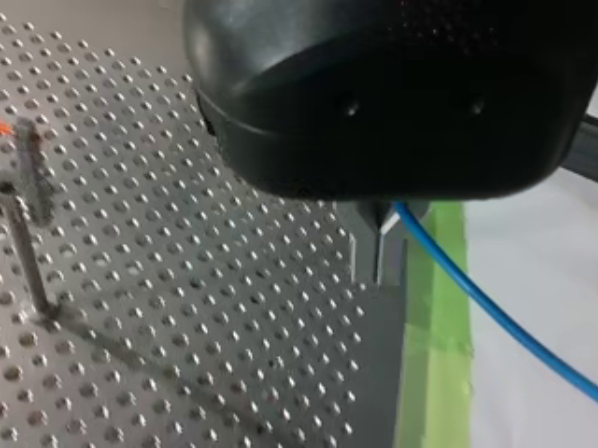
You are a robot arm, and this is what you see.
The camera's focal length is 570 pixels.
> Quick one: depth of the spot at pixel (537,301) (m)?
0.434 meters.
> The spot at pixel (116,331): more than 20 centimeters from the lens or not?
Yep.
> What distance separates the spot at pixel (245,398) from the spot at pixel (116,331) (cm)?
8.6 centimeters.
